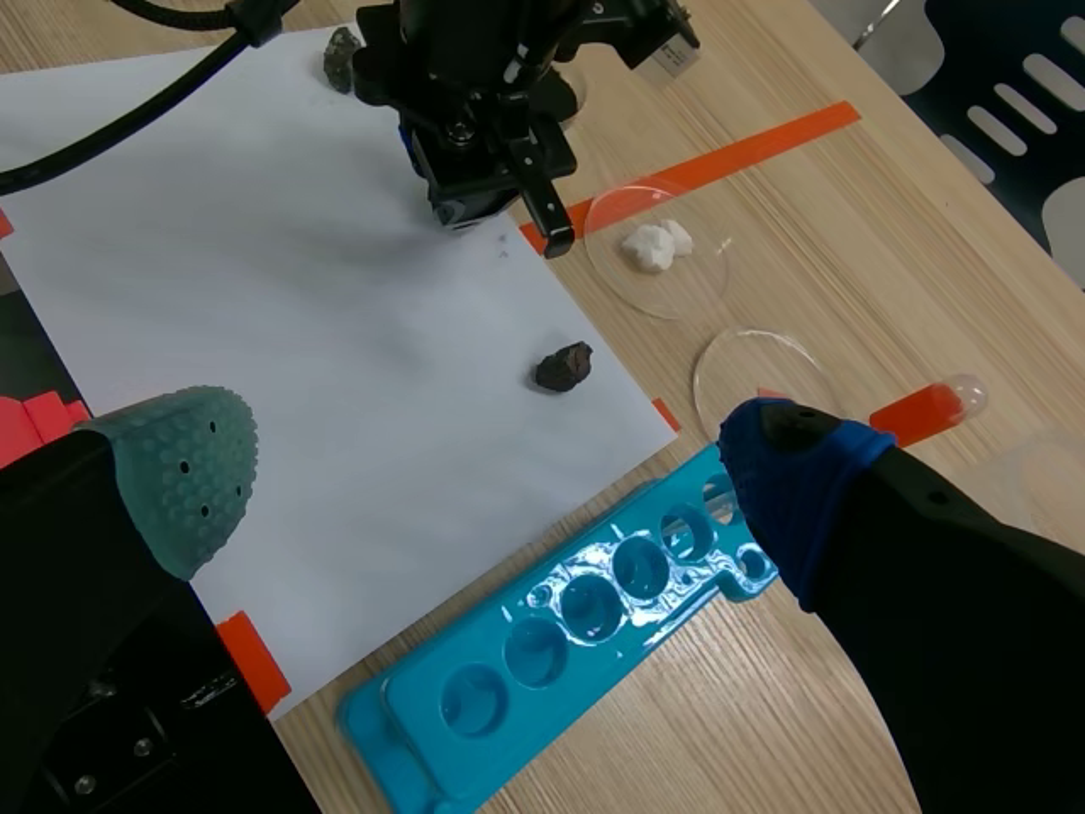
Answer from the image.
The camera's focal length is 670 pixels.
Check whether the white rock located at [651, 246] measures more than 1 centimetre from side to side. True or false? true
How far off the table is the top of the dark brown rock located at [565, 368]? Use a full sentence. The top of the dark brown rock located at [565, 368] is 2.1 centimetres above the table.
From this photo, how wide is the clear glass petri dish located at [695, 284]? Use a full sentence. The clear glass petri dish located at [695, 284] is approximately 9.0 centimetres in width.
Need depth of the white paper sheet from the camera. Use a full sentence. Relative to the camera, the white paper sheet sits at a depth of 29.6 centimetres.
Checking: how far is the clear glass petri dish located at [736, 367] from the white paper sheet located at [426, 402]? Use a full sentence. In the real scene, the clear glass petri dish located at [736, 367] and the white paper sheet located at [426, 402] are separated by 17.1 centimetres, point to point.
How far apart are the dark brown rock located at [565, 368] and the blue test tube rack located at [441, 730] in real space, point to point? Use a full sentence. The segment joining the dark brown rock located at [565, 368] and the blue test tube rack located at [441, 730] has a length of 15.7 centimetres.
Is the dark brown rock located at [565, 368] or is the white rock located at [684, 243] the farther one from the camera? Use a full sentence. When the dark brown rock located at [565, 368] and the white rock located at [684, 243] are compared by camera distance, the farther is the white rock.
